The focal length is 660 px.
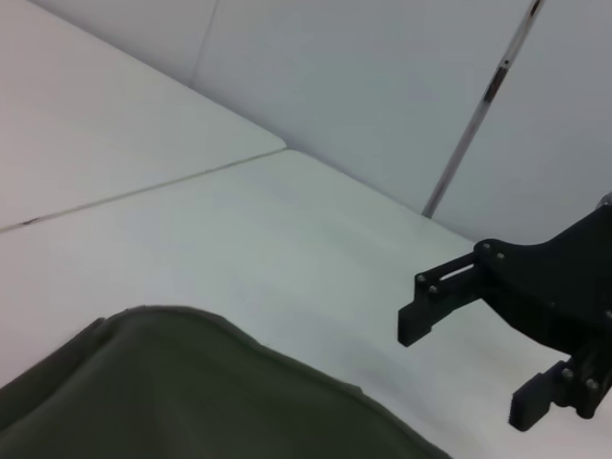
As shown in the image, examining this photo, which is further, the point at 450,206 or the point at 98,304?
the point at 450,206

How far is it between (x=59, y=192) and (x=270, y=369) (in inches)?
9.27

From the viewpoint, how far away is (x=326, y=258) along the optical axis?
0.616 meters

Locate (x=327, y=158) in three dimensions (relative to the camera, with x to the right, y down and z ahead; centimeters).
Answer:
(2.8, -9.5, 88.8)

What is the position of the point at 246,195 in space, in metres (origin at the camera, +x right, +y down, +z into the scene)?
(-0.060, -0.034, 0.673)

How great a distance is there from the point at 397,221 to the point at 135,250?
1.226ft

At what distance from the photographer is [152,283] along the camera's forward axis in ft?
1.528

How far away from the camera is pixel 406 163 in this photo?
2.801 feet

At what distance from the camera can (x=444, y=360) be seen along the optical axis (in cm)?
53.4

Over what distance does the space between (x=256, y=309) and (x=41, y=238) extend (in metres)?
0.160

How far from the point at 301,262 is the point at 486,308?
0.199m

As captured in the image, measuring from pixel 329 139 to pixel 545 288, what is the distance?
567 millimetres

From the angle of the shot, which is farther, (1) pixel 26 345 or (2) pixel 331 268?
(2) pixel 331 268

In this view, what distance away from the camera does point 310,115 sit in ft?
2.913

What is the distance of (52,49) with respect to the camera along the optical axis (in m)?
0.825

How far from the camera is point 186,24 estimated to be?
3.039ft

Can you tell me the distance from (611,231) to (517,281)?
6.4cm

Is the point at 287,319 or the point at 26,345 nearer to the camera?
the point at 26,345

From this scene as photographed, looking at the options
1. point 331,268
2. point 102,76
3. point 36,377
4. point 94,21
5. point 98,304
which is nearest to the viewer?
point 36,377

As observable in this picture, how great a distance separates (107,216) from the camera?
1.717ft

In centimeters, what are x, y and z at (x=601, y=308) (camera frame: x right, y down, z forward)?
(14.6, 3.9, 33.3)

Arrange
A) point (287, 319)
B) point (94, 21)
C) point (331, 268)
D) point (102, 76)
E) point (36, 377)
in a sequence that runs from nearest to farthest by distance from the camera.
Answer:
point (36, 377) → point (287, 319) → point (331, 268) → point (102, 76) → point (94, 21)

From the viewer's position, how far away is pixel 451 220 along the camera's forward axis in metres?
0.849
